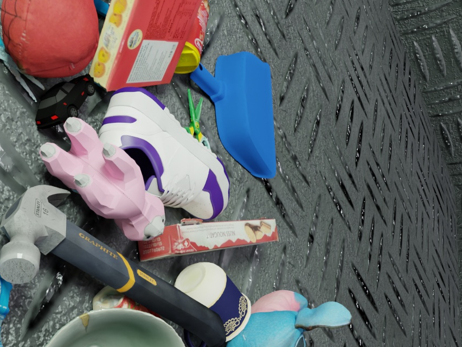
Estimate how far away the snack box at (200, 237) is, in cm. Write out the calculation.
Edge pixels: (137, 244), (276, 223)
Physical span ≈ 20.7 cm
Span in the image = √((276 - 137)² + (244 - 223)²) = 141 px
Focal length ≈ 500 px
Depth = focal length · physical span / span in the image = 500 · 20.7 / 141 = 73.4 cm
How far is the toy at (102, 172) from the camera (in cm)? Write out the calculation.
Edge pixels: (46, 142), (154, 237)
Physical span ≈ 16.0 cm
Span in the image = √((154 - 46)² + (237 - 142)²) = 144 px
Depth = focal length · physical span / span in the image = 500 · 16.0 / 144 = 55.6 cm
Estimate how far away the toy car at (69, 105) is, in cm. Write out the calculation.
Edge pixels: (35, 114), (96, 87)
Physical span ≈ 7.6 cm
Span in the image = √((96 - 35)² + (114 - 87)²) = 67 px
Depth = focal length · physical span / span in the image = 500 · 7.6 / 67 = 56.7 cm
